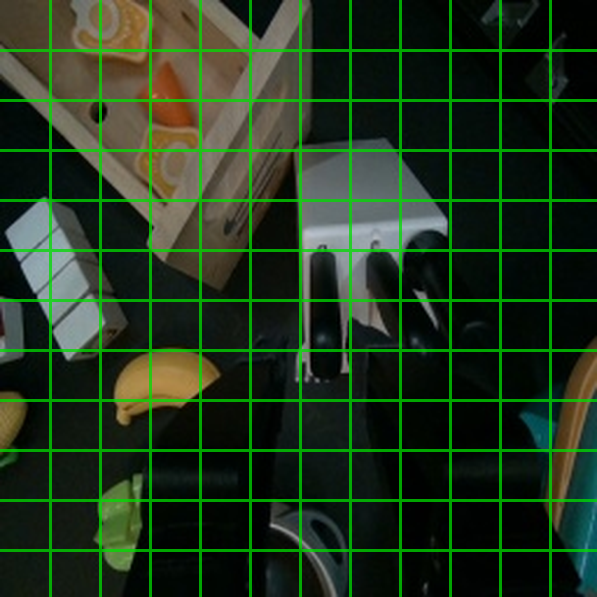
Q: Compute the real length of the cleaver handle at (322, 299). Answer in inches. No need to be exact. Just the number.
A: 2
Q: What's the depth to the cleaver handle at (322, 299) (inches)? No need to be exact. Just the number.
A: 6
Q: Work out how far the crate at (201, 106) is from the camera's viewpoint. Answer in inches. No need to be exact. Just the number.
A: 12
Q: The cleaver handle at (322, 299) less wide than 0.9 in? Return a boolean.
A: true
